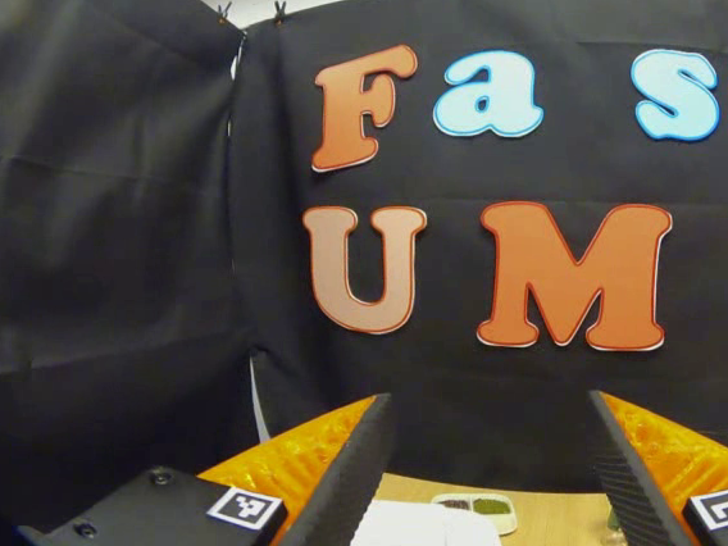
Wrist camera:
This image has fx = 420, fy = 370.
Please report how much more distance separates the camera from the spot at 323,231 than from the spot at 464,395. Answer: The gap is 185 millimeters.
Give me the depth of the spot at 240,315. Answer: I'd estimate 1138 millimeters.
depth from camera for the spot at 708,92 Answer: That's 487 millimeters.
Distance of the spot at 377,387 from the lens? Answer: It's roughly 936 millimeters from the lens.
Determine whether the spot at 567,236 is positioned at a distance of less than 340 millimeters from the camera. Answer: nope
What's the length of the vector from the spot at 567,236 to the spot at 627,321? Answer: ~208 millimeters
